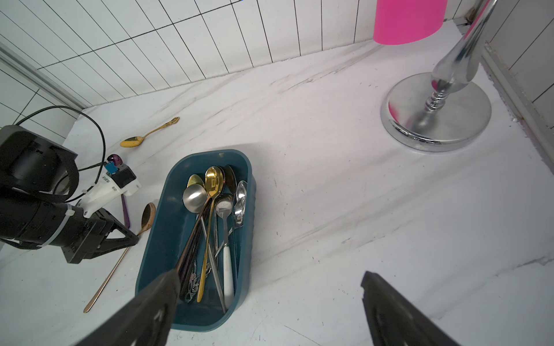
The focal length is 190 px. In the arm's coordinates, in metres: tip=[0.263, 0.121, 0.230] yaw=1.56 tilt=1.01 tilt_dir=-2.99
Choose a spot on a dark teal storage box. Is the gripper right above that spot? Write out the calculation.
Dark teal storage box: pixel (200, 316)
Spot straight below the gripper: (308, 290)
Offset right in the image ≈ -0.152 m
Offset up in the image ≈ -0.032 m
Image right, in the arm's axes = (cos(yaw), sin(yaw)) = (cos(1.56), sin(1.56)) = (0.011, 1.000)
Image up, in the arm's axes = (-sin(yaw), cos(yaw)) = (-1.000, 0.011)
Move = offset right × image right + offset up × image up = -0.152 × (0.011, 1.000) + (-0.032) × (-1.000, 0.011) = (0.030, -0.152) m
Goal = tip + move = (0.263, 0.121) + (0.030, -0.152) = (0.293, -0.031) m
Length of the move = √(0.030² + (-0.152)²) = 0.155 m
Lined up (within 0.02 m)? 0.155 ≥ 0.02, so no
